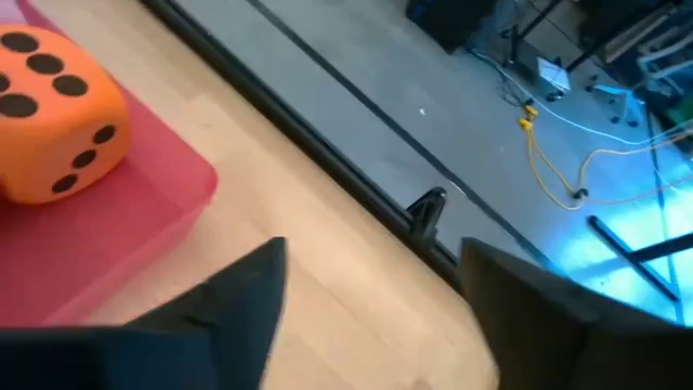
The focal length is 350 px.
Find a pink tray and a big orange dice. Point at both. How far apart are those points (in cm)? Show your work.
Pink tray: at (80, 243), depth ≈ 23.7 cm
Big orange dice: at (63, 108), depth ≈ 19.4 cm
Gap across the image ≈ 8.4 cm
Depth gap = 23.7 - 19.4 = 4.3 cm
Straight-line distance = √(gap across the image² + depth gap²) = √(8.4² + 4.3²) = 9.4 cm
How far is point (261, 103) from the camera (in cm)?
36.0
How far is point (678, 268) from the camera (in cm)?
245.4
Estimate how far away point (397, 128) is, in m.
1.864
